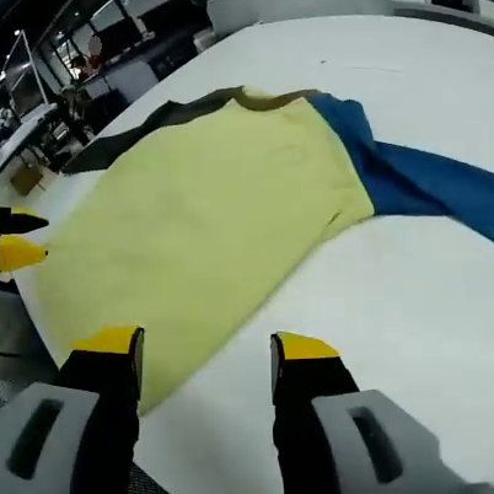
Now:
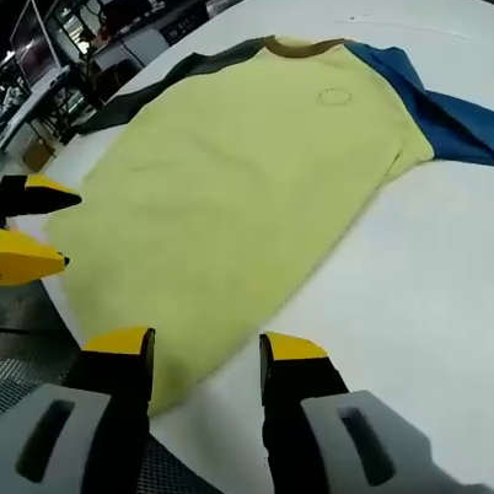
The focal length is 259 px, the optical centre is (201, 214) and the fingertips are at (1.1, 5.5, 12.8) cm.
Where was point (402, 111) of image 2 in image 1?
[349, 169]
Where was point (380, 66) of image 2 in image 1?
[335, 121]
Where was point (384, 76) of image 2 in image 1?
[336, 132]
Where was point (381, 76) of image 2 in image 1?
[334, 132]
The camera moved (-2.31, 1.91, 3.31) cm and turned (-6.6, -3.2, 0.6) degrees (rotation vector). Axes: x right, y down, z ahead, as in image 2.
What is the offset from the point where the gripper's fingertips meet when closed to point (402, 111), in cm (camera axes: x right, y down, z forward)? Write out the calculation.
Same point in image 1: (349, 169)
Lens distortion: too large to triangulate
Estimated depth ≈ 14.8 cm
Right of the camera ≈ 15.9 cm
Down from the camera ≈ -8.2 cm
Offset = (right, down, depth) − fingertips = (15.9, -8.2, 14.8) − (1.1, 5.5, 12.8) = (14.8, -13.7, 2.0) cm
Between the fingers? no
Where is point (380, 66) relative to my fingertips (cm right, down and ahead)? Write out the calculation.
Same point in image 1: (335, 121)
Lens distortion: too large to triangulate
Estimated depth ≈ 17.8 cm
Right of the camera ≈ 17.5 cm
Down from the camera ≈ -14.5 cm
Offset = (right, down, depth) − fingertips = (17.5, -14.5, 17.8) − (1.1, 5.5, 12.8) = (16.4, -20.0, 5.0) cm
Between the fingers? no
